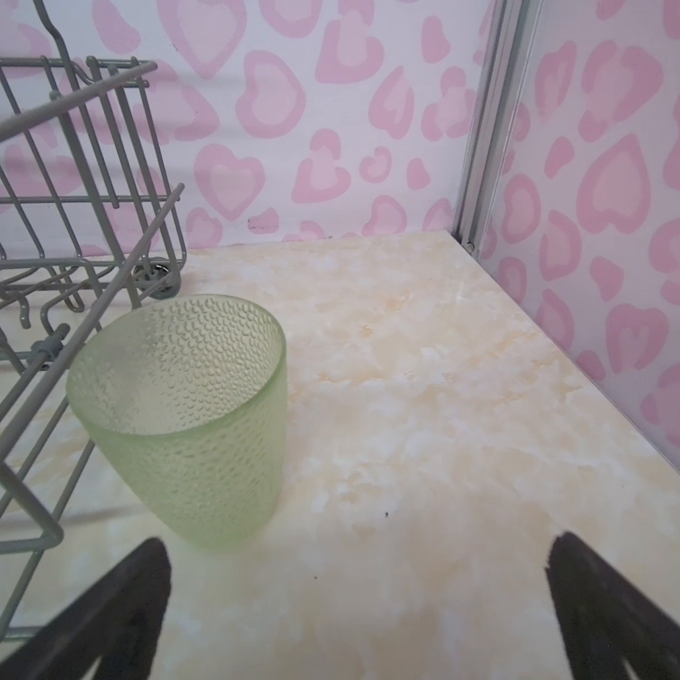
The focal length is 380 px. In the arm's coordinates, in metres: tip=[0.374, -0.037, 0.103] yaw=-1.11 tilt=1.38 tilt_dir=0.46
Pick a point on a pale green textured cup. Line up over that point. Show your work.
Pale green textured cup: at (175, 386)
Spot straight below the gripper: (348, 677)
Error right in the image: about -0.085 m
Error up in the image: about 0.090 m
Image right, in the arm's axes = (cos(yaw), sin(yaw)) = (cos(-1.11), sin(-1.11)) = (0.445, -0.896)
Image up, in the arm's axes = (-sin(yaw), cos(yaw)) = (0.896, 0.445)
Move = error right * image right + error up * image up = -0.085 * (0.445, -0.896) + 0.090 * (0.896, 0.445) = (0.043, 0.116) m
Goal = tip + move = (0.374, -0.037) + (0.043, 0.116) = (0.417, 0.079) m
Length of the move = sqrt(0.043^2 + 0.116^2) = 0.124 m
Lined up already (within 0.02 m)? 0.124 >= 0.02, so no
